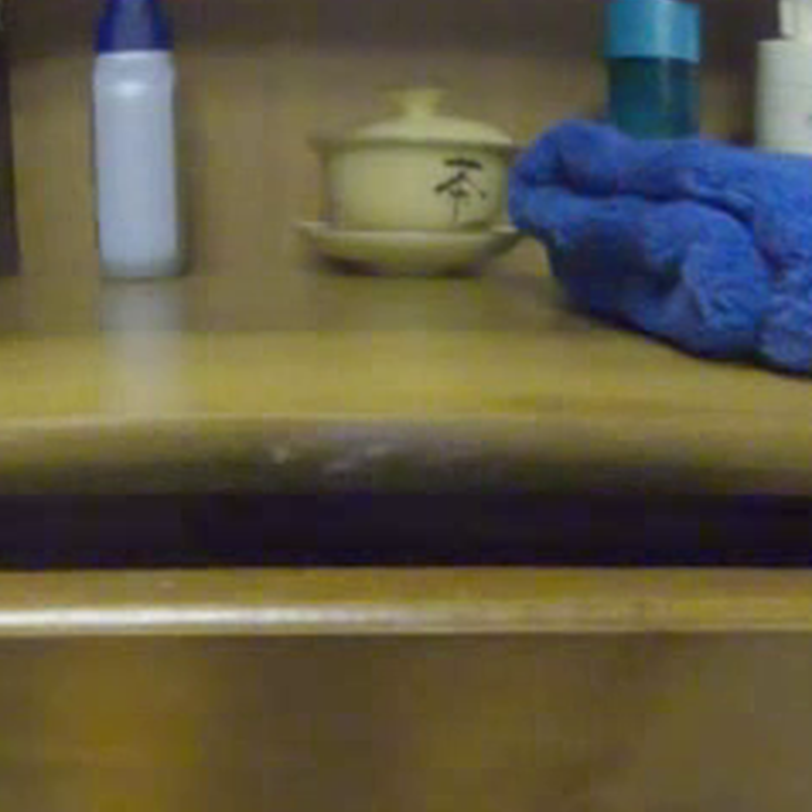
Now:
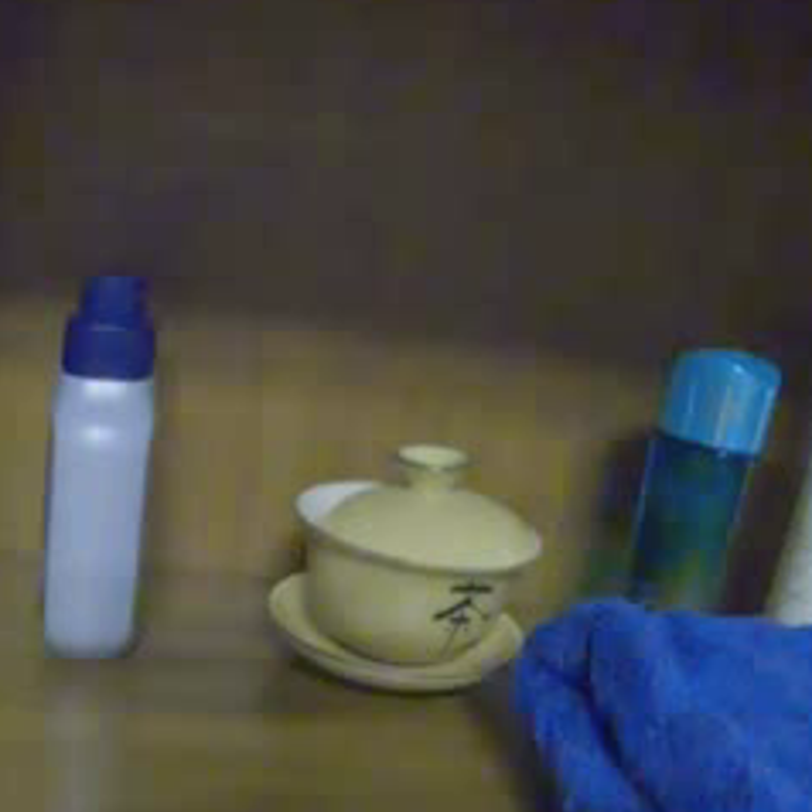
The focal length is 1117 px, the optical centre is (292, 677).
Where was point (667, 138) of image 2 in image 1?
out of view
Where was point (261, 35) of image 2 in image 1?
out of view
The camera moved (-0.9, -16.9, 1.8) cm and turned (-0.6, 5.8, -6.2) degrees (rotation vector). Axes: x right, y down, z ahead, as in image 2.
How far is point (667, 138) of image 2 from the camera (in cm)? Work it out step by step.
Match in image 1: out of view, so can't triangulate
Estimated depth ≈ 36.6 cm
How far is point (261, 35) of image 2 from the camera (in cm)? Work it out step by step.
Match in image 1: out of view, so can't triangulate
Estimated depth ≈ 33.9 cm
